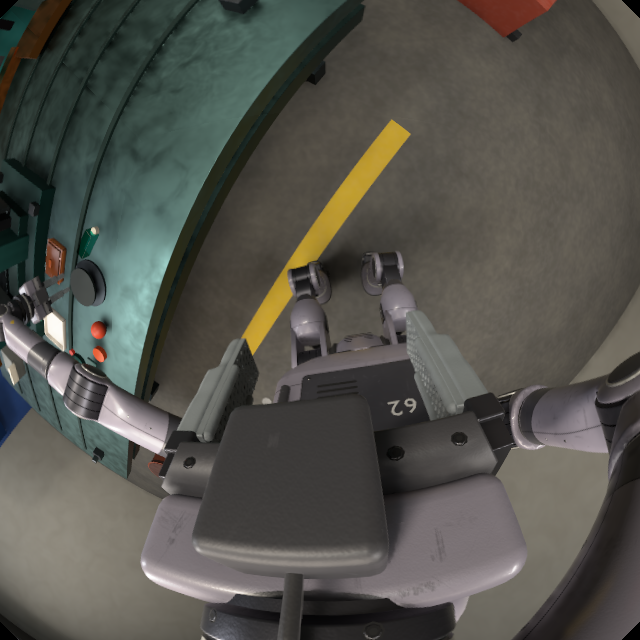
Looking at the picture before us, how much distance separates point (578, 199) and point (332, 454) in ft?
7.266

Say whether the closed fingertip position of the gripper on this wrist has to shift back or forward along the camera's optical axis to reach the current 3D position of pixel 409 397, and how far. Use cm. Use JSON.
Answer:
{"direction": "forward", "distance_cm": 19.1}

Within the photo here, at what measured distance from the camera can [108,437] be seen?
3.182ft

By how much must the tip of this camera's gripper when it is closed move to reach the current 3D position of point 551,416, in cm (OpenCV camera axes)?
(25.4, 9.3, 4.5)

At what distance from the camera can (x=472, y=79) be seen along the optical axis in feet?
2.733

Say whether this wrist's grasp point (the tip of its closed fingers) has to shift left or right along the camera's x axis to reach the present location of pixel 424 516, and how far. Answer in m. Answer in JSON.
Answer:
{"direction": "right", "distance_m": 0.018}

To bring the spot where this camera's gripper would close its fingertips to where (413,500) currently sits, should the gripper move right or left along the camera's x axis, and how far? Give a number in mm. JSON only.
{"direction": "right", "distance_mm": 16}

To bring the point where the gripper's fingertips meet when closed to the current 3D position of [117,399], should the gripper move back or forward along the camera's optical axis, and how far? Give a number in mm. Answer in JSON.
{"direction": "forward", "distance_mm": 175}

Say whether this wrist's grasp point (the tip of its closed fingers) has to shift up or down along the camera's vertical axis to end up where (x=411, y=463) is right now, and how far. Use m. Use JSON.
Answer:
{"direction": "down", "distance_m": 0.021}

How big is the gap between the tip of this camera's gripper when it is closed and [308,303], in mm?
700

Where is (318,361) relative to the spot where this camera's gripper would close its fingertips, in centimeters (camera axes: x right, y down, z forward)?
(-0.7, 6.1, 32.6)

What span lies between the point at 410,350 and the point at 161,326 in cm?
90.9

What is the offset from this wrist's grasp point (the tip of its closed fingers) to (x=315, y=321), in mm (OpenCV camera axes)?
(-19, -10, 660)

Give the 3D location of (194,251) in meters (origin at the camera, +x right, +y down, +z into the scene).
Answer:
(-0.387, -0.211, 0.738)

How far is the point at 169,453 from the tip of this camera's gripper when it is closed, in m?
0.105

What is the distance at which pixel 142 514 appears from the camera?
2717 mm

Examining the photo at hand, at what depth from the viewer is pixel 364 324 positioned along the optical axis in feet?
5.050

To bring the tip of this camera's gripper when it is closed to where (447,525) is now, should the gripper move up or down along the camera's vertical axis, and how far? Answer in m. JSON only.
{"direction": "down", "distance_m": 0.028}

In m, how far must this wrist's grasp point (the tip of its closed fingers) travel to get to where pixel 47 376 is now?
0.513

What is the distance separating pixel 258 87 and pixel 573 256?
7.023 feet
